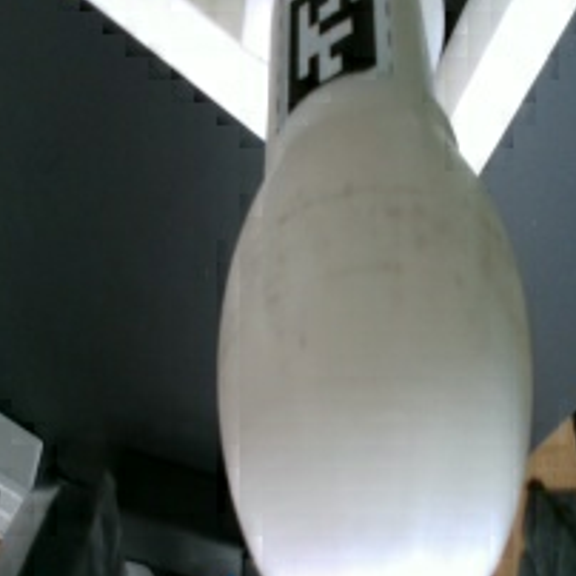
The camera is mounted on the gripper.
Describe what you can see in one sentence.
A large, smooth white object with a rounded body and a narrow neck fills the middle of the view, with a black-and-white marking at its neck, white bars at the top and a dark grey background.
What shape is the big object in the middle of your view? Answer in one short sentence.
It is rounded and bulging, narrowing to a neck at the top.
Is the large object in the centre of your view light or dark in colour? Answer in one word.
Light
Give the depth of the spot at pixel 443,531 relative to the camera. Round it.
7 centimeters.
